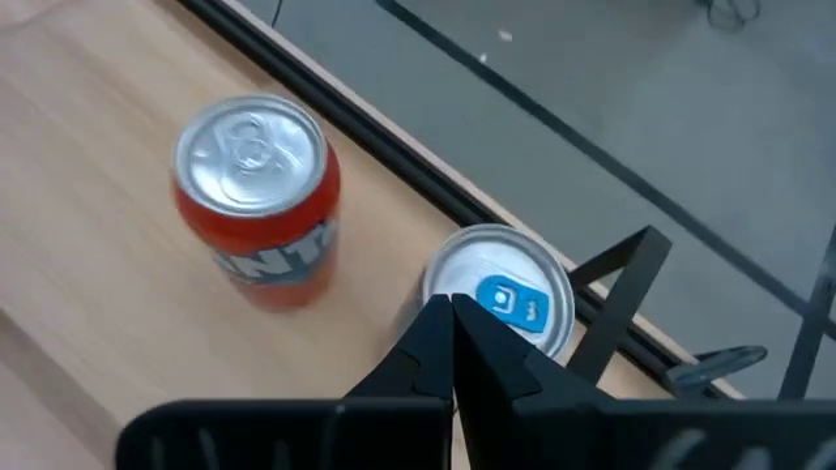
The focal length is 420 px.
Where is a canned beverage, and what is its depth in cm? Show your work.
Location: (256, 169)
Endpoints: (176, 202), (337, 202)
Size in pixels = 337 − 176 = 161 px
Actual size ≈ 5.8 cm
Distance from the camera = focal length × actual size / size in pixels = 420 × 5.8 / 161 = 15.1 cm
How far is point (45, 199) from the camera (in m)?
0.255
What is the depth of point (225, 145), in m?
0.157
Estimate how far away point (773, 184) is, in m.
1.730
